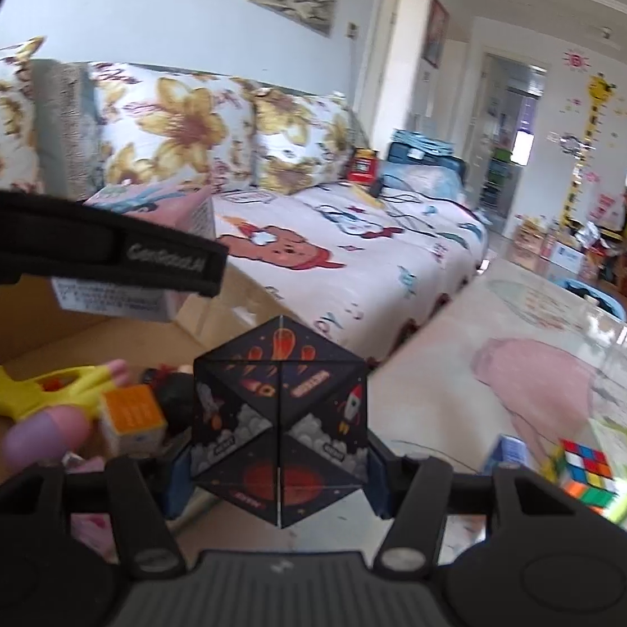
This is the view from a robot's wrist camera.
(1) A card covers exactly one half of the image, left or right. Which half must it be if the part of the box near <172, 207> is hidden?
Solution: left
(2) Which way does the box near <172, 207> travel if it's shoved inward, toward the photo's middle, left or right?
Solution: right
